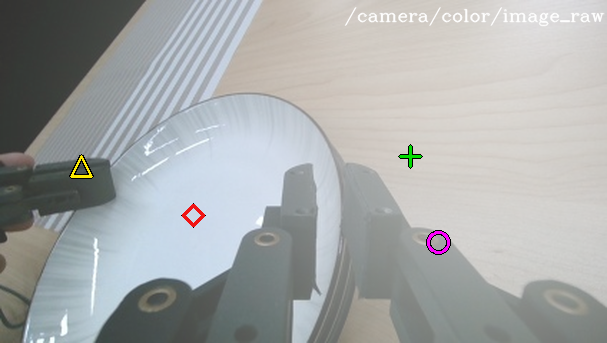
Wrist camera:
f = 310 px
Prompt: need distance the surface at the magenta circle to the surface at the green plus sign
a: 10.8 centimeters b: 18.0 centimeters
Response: a: 10.8 centimeters

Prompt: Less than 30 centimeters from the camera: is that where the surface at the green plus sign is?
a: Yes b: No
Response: a: Yes

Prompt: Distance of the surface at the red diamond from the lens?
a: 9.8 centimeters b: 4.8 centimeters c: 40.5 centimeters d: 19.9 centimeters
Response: d: 19.9 centimeters

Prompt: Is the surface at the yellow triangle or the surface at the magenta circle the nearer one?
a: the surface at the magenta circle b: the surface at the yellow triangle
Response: a: the surface at the magenta circle

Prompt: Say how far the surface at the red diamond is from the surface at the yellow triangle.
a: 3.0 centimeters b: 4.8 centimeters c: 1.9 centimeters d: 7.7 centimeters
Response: d: 7.7 centimeters

